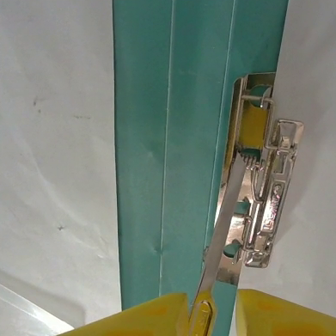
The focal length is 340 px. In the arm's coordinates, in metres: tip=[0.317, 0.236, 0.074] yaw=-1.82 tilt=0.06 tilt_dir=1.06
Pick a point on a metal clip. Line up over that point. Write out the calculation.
Metal clip: at (265, 188)
Going straight down, the gripper lands at: (214, 285)
Error right in the image ≈ 0.019 m
Error up in the image ≈ 0.009 m
Image right, in the arm's axes = (cos(yaw), sin(yaw)) = (cos(-1.82), sin(-1.82)) = (-0.247, -0.969)
Image up, in the arm's axes = (-sin(yaw), cos(yaw)) = (0.969, -0.247)
Move = error right × image right + error up × image up = 0.019 × (-0.247, -0.969) + 0.009 × (0.969, -0.247) = (0.004, -0.021) m
Target = tip + move = (0.317, 0.236) + (0.004, -0.021) = (0.321, 0.215) m
Length of the move = √(0.004² + (-0.021)²) = 0.021 m
Lined up to begin with (within 0.02 m)? 0.021 ≥ 0.02, so no
